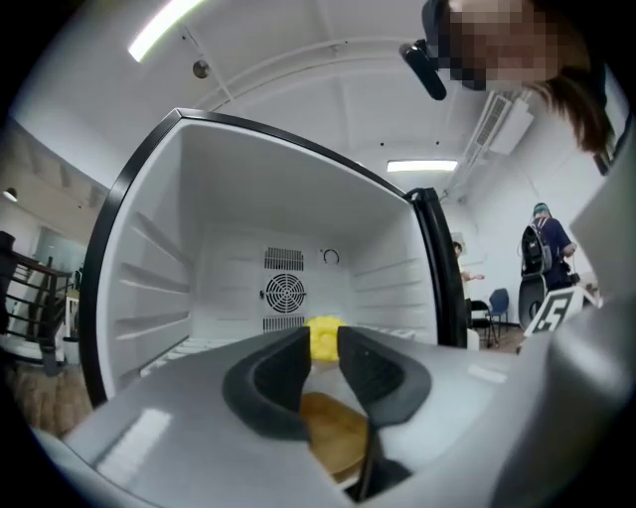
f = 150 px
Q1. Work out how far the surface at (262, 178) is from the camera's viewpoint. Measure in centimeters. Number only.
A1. 18.9

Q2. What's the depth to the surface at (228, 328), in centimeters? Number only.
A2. 23.4

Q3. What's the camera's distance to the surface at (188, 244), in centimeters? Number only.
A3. 18.1

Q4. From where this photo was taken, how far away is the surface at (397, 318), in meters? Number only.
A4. 0.259

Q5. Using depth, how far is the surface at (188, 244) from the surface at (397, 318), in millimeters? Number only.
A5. 384

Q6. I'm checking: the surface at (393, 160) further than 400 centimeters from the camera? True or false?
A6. False.

